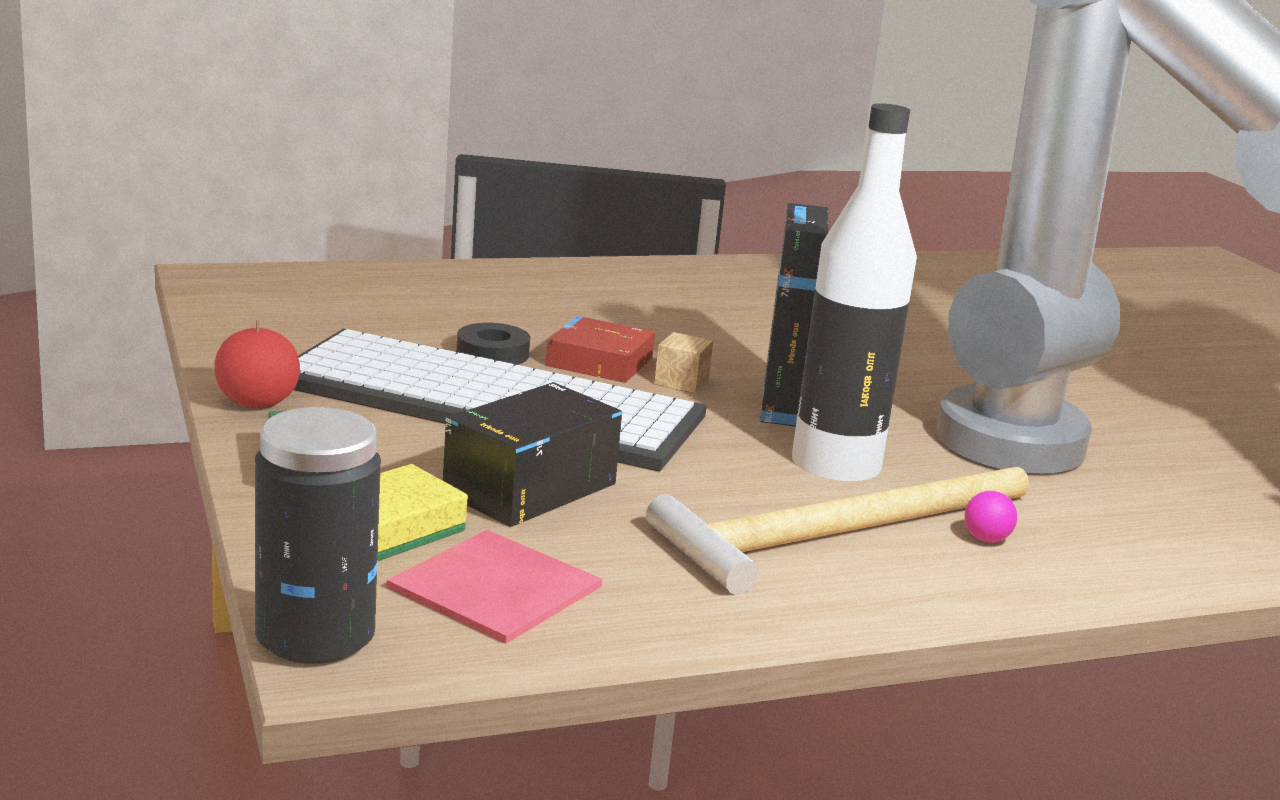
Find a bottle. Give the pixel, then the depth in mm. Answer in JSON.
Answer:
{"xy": [858, 316], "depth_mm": 1233}

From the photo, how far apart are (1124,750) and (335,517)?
2008 millimetres

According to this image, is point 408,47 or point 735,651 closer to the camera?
point 735,651

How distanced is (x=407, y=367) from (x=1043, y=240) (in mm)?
555

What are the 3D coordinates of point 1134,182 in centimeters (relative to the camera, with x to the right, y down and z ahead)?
(208.3, -91.6, 659.1)

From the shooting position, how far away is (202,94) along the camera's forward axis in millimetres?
3088

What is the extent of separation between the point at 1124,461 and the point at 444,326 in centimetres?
65.2

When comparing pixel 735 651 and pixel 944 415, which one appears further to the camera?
pixel 944 415

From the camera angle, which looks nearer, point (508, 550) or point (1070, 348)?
point (508, 550)

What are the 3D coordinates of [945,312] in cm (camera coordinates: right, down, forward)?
(33.8, -9.7, 172.9)

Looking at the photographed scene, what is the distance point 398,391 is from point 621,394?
0.194m

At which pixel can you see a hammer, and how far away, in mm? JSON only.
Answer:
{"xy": [812, 521], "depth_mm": 1165}

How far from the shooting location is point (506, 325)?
4.926ft

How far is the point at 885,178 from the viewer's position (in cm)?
121.3

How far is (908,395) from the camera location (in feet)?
4.859

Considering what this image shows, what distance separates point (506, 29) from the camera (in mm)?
4959

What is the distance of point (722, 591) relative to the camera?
3.587ft

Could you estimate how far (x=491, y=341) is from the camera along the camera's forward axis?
57.37 inches

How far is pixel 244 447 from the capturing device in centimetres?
123.9
